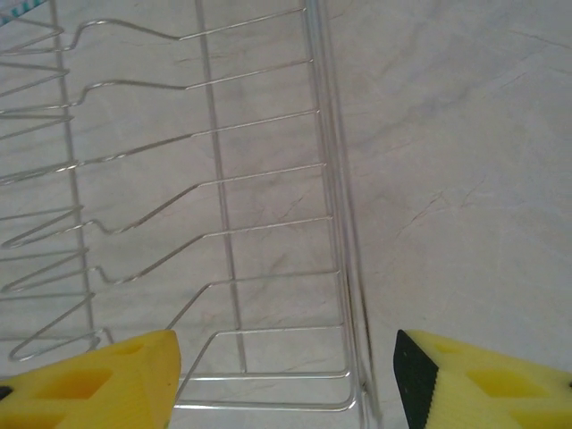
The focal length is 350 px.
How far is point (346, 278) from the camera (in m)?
0.217
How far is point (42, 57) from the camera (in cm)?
28.1
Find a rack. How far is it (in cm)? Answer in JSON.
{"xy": [46, 240], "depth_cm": 28.0}
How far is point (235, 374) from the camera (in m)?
0.238
